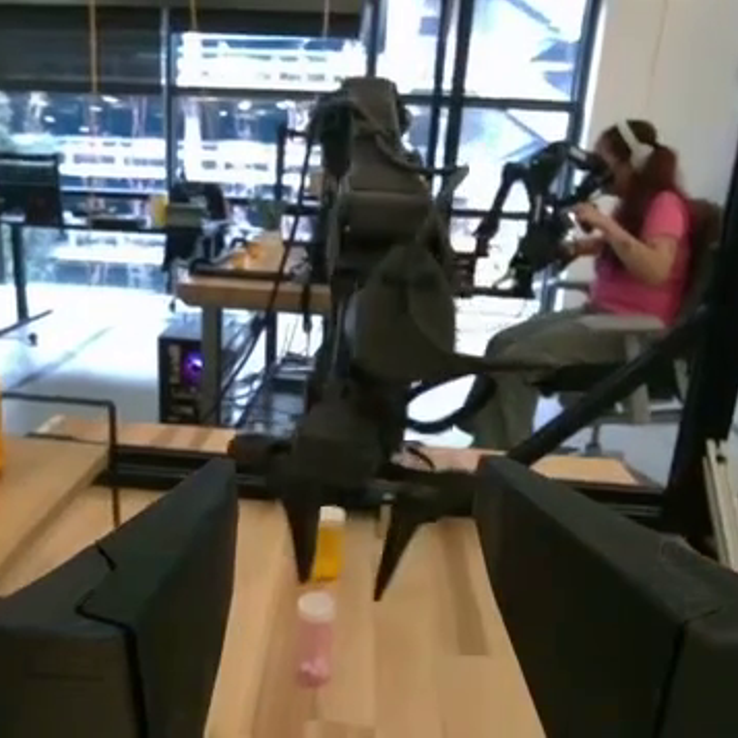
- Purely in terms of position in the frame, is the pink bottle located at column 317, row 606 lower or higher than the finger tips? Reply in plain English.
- In the frame, the pink bottle located at column 317, row 606 appears lower than the finger tips.
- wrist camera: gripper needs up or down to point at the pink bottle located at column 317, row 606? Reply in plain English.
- Down, in the camera frame.
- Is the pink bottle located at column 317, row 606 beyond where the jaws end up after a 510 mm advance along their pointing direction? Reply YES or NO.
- NO.
